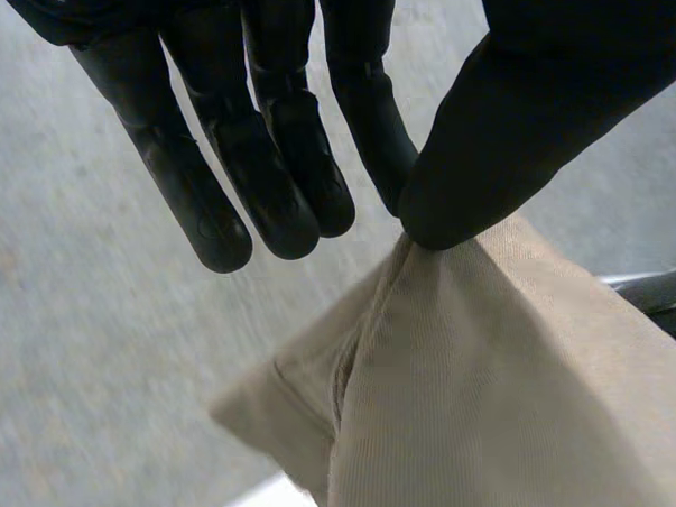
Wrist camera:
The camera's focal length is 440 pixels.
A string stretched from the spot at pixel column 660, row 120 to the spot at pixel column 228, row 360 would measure 117.1 centimeters.
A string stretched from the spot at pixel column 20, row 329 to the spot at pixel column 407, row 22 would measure 77.5 centimeters.
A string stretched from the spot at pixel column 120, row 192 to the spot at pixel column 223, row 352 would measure 25.7 centimeters.
